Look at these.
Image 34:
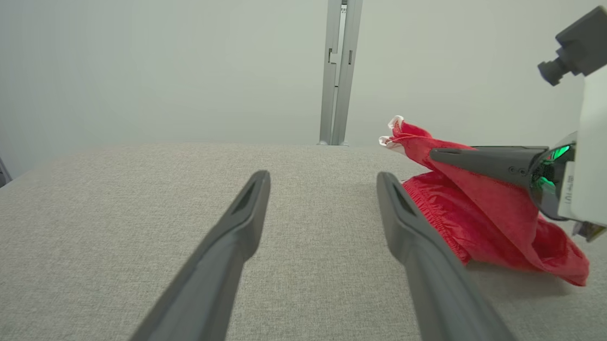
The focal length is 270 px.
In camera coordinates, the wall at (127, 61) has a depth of 26.5 inches.
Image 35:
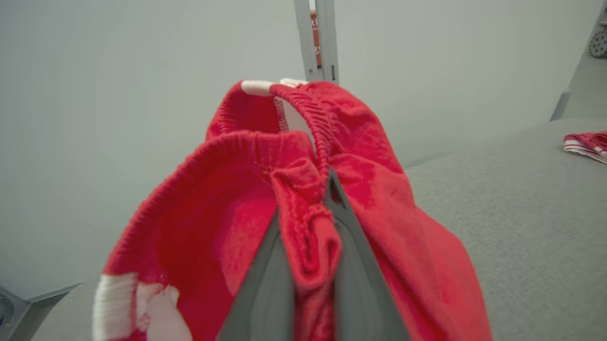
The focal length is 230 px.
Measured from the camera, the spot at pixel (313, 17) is 19.2 inches away.
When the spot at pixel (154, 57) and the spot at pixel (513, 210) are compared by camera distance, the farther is the spot at pixel (154, 57).
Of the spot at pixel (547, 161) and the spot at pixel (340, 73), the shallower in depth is the spot at pixel (547, 161).
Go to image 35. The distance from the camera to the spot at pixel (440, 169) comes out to 15.6 inches.
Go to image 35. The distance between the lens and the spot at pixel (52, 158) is 18.8 inches.
